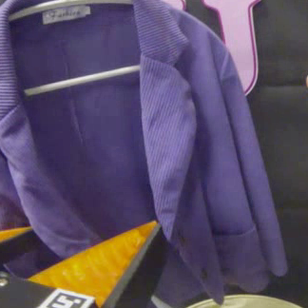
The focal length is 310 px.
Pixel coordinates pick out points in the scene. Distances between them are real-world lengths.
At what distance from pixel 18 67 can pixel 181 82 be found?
178 millimetres

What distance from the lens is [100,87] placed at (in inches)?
13.00

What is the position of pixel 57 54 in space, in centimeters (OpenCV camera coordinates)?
(-11.1, -11.4, 30.4)

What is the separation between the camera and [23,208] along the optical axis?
30.0cm

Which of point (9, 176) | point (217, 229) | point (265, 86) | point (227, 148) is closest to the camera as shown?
point (9, 176)

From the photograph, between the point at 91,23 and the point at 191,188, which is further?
the point at 191,188

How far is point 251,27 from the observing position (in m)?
0.523

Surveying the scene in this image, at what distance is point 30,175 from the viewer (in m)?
0.273

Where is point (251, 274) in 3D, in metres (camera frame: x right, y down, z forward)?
(0.162, 0.263, 0.511)

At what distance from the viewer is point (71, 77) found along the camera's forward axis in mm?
319

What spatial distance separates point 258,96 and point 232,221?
1.025 ft

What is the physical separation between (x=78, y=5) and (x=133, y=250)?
11.12 inches

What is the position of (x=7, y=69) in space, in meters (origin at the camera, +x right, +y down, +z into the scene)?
(-0.142, -0.077, 0.250)

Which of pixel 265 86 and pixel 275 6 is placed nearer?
pixel 275 6

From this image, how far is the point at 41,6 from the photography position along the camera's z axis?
0.268 metres

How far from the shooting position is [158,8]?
294 millimetres

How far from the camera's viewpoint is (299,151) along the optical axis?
24.52 inches

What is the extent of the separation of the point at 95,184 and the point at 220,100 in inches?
7.69

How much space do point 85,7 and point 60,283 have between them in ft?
0.985

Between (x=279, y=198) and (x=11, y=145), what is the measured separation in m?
0.630

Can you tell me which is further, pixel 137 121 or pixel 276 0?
pixel 276 0

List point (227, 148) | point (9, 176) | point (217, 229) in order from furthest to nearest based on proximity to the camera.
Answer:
point (217, 229) > point (227, 148) > point (9, 176)

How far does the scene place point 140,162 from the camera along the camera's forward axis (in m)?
0.373
